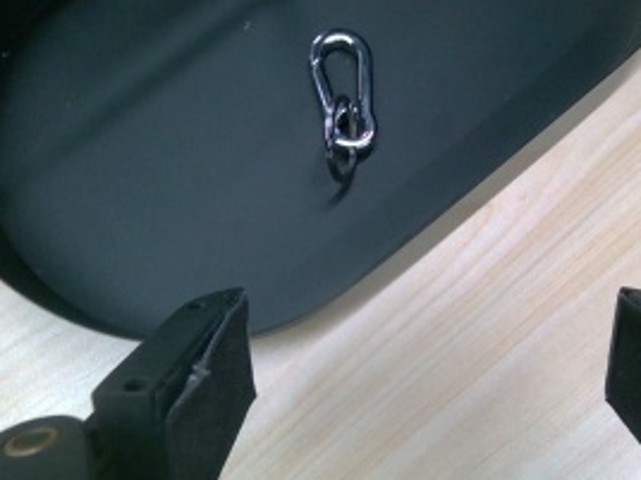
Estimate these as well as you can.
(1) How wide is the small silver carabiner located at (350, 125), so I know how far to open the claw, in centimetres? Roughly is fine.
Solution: 2 cm or so.
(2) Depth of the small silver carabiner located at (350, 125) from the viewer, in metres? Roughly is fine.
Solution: About 0.20 m from the camera.
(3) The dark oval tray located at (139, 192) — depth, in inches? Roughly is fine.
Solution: Looks like 7 in.
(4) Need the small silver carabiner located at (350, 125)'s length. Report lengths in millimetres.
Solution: 50 mm or so.
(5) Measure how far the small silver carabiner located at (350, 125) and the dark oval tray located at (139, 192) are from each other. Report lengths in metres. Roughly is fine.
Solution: About 0.08 m.
